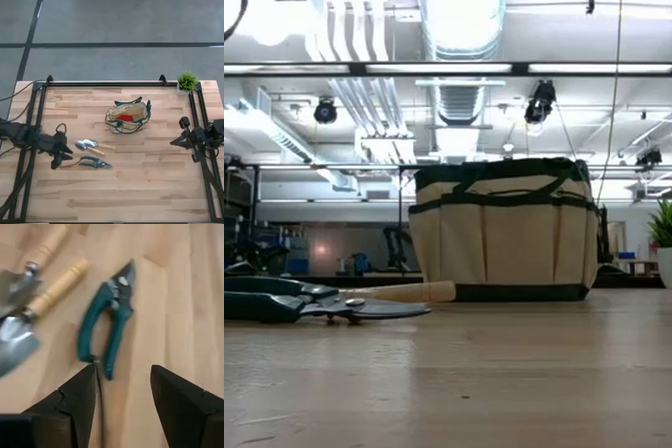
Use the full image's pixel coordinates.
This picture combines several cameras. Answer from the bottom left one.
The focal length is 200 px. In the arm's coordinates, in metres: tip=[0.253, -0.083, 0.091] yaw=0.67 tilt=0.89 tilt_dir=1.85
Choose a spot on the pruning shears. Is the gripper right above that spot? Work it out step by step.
Pruning shears: pixel (119, 325)
Where the gripper would land: (76, 397)
Offset right in the picture ≈ 0.036 m
Offset up in the picture ≈ 0.075 m
Picture right, in the arm's axes = (cos(yaw), sin(yaw)) = (cos(0.67), sin(0.67)) = (0.784, 0.621)
Picture up, in the arm's axes = (-sin(yaw), cos(yaw)) = (-0.621, 0.784)
Move = offset right × picture right + offset up × picture up = 0.036 × (0.784, 0.621) + 0.075 × (-0.621, 0.784) = (-0.018, 0.081) m
Target = tip + move = (0.253, -0.083) + (-0.018, 0.081) = (0.235, -0.002) m
Length of the move = √((-0.018)² + 0.081²) = 0.083 m
Lined up (within 0.02 m)? 0.083 ≥ 0.02, so no
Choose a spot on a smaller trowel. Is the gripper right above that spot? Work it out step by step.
Smaller trowel: pixel (8, 283)
Where the gripper would land: (76, 397)
Offset right in the picture ≈ -0.076 m
Offset up in the picture ≈ 0.097 m
Picture right, in the arm's axes = (cos(yaw), sin(yaw)) = (cos(0.67), sin(0.67)) = (0.784, 0.621)
Picture up, in the arm's axes = (-sin(yaw), cos(yaw)) = (-0.621, 0.784)
Move = offset right × picture right + offset up × picture up = -0.076 × (0.784, 0.621) + 0.097 × (-0.621, 0.784) = (-0.120, 0.029) m
Target = tip + move = (0.253, -0.083) + (-0.120, 0.029) = (0.133, -0.054) m
Length of the move = √((-0.120)² + 0.029²) = 0.123 m
Lined up (within 0.02 m)? 0.123 ≥ 0.02, so no
